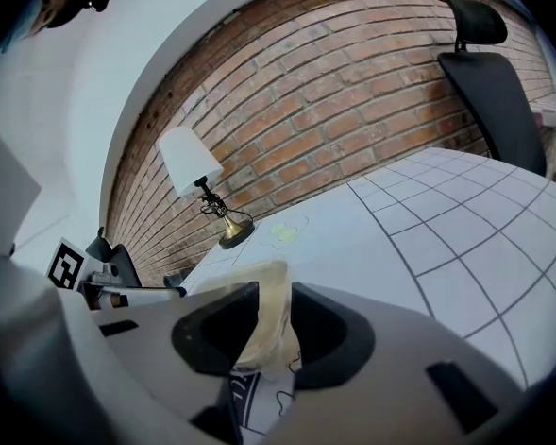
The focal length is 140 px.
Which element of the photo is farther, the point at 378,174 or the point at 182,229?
the point at 182,229

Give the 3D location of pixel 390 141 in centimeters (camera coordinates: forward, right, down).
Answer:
(32.1, 33.2, -23.3)

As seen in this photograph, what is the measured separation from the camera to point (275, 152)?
41.6cm

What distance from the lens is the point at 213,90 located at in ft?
1.127

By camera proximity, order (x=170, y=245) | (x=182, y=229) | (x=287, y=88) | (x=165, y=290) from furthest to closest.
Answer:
(x=170, y=245) → (x=182, y=229) → (x=287, y=88) → (x=165, y=290)

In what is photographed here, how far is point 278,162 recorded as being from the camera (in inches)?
16.86

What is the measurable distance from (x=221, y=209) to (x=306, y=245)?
301mm

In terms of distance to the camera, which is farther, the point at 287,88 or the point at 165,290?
the point at 287,88

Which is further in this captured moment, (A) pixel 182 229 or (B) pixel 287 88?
(A) pixel 182 229

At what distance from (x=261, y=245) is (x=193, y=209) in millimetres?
458

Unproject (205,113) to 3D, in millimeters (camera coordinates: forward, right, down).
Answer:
(389, -254, -380)

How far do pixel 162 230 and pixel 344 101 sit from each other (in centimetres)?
109.1

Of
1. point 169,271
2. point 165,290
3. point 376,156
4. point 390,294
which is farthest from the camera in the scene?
point 169,271

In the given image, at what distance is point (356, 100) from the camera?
0.292m

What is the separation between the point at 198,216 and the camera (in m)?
0.619

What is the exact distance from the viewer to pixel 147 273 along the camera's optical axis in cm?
127.7

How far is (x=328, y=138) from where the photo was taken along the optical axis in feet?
1.191

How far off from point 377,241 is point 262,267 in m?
0.183

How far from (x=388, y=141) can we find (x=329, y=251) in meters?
0.391

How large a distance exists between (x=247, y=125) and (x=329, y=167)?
0.290 meters

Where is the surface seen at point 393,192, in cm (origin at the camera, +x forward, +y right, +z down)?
(22.8, 22.1, -5.5)

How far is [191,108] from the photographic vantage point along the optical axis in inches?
15.11

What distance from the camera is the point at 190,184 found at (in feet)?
1.073
